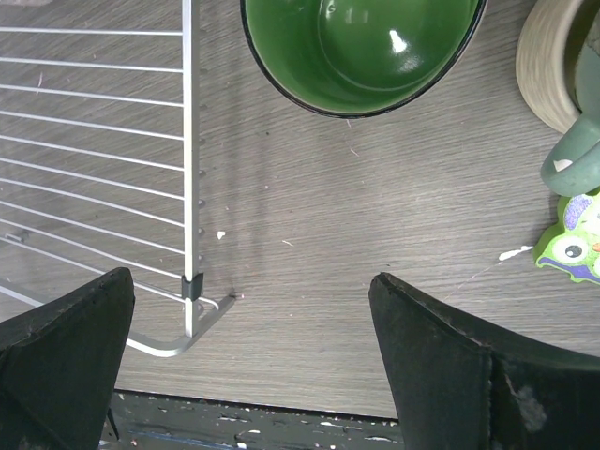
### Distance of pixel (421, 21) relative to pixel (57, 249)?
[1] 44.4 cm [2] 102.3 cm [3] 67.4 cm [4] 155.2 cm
1

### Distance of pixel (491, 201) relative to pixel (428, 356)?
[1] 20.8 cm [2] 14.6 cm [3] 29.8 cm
1

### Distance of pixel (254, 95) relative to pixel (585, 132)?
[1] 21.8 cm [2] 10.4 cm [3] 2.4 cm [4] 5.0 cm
1

